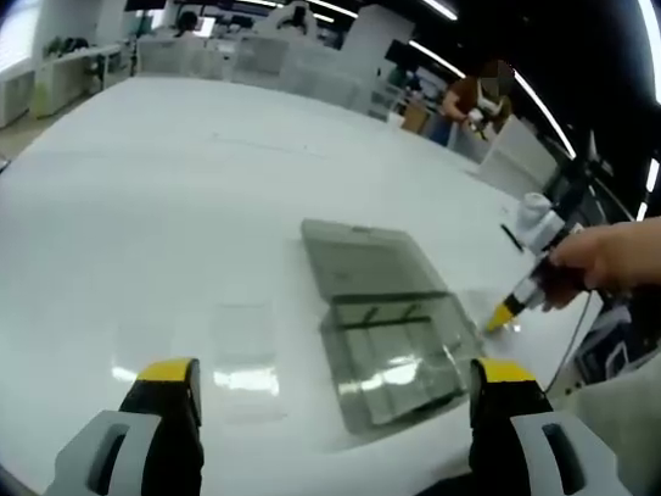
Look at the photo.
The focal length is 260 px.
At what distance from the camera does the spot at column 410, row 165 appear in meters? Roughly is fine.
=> I'd say 0.73 meters.
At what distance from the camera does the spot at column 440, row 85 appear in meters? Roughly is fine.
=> I'd say 3.72 meters.
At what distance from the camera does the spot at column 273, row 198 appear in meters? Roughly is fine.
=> I'd say 0.37 meters.
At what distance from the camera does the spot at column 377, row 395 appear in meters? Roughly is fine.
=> I'd say 0.21 meters.
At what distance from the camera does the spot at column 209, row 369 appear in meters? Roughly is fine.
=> I'd say 0.18 meters.
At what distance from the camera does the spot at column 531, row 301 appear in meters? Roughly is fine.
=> I'd say 0.26 meters.
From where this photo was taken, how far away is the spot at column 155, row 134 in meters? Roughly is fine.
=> 0.39 meters from the camera.
